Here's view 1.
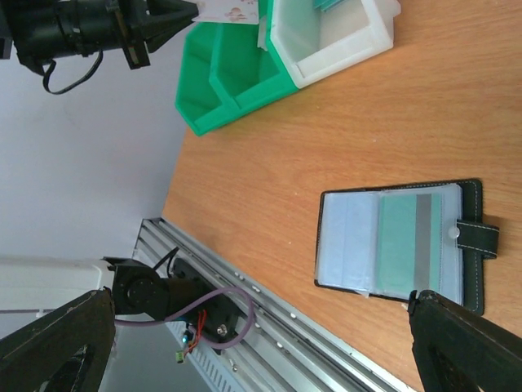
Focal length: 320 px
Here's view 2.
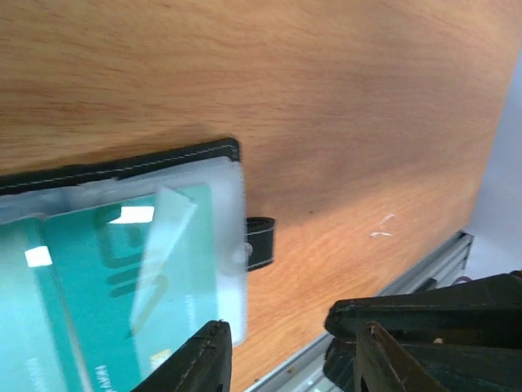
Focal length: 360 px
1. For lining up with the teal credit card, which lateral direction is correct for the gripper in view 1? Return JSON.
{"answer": "right"}
